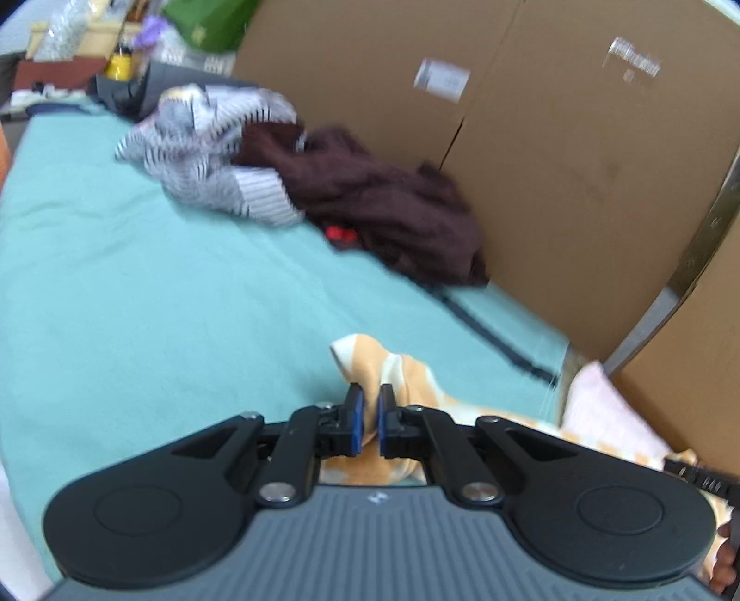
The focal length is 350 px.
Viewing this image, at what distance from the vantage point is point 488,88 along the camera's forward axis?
0.378 metres

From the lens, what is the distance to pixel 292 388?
0.566 feet

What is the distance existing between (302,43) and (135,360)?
0.666 meters

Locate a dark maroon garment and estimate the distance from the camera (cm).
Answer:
[388,198], 34.9 cm

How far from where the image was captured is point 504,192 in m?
0.413

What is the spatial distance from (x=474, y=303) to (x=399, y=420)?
28.4 cm

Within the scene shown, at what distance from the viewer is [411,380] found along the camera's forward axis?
163 millimetres

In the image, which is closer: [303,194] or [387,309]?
[387,309]

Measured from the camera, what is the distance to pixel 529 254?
41.8 centimetres

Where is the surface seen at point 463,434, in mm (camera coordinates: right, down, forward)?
(24, 36, 92)

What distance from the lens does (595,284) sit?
376 millimetres

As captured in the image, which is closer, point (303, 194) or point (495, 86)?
point (303, 194)

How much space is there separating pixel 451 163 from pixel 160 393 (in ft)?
1.440

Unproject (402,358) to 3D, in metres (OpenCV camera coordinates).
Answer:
(0.010, 0.025, 0.168)

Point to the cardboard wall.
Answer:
(555, 138)

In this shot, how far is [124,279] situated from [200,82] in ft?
1.446

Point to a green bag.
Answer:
[208,23]

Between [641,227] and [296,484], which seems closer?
[296,484]

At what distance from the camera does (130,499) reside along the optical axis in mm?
46

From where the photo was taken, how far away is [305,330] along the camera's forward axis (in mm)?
214

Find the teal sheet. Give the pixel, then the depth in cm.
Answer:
(138, 287), 16.8 cm
